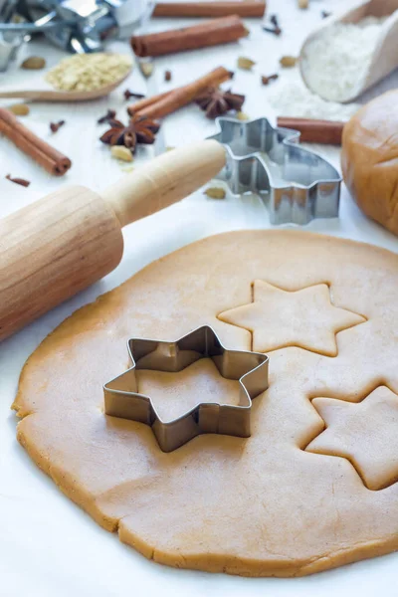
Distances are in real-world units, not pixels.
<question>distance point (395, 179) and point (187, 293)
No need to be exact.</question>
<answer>about 111 millimetres</answer>
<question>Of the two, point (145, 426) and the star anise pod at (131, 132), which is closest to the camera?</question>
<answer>point (145, 426)</answer>
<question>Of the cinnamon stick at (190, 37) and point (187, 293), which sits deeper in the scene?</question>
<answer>the cinnamon stick at (190, 37)</answer>
